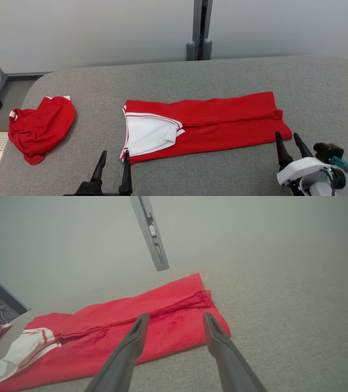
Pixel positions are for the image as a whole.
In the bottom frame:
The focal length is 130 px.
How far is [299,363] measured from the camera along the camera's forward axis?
127mm

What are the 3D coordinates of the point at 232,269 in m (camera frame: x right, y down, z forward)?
(0.125, -0.075, 0.285)

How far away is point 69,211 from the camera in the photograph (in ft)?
1.771

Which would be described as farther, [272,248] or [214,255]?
[214,255]

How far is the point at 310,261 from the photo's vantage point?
0.249 metres

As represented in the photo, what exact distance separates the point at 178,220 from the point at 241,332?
22.12 inches

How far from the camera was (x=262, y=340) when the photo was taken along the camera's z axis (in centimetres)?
15.3

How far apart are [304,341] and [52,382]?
0.316 metres

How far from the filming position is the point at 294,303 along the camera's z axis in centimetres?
18.0

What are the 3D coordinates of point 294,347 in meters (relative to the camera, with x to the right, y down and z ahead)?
(0.128, 0.045, 0.138)

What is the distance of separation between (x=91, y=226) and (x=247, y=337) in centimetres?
72.3

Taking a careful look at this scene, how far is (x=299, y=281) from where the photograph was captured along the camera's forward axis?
0.210 metres

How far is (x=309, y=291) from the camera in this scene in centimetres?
19.0

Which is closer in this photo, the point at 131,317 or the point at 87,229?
the point at 131,317

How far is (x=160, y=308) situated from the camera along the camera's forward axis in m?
0.210

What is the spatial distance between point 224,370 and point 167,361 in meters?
0.105

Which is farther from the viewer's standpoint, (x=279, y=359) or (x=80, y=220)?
(x=80, y=220)
